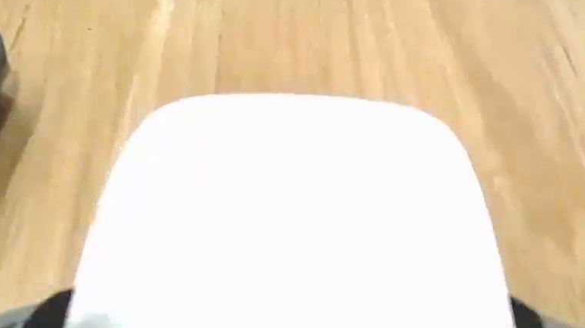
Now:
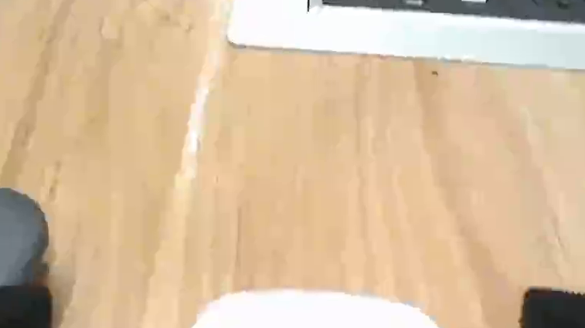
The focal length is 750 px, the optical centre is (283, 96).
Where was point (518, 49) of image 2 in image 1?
out of view
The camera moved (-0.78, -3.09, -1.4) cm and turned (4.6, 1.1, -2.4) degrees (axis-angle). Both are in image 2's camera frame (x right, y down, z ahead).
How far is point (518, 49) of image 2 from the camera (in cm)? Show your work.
Same point in image 1: out of view, so can't triangulate
Depth by eye: about 28.8 cm
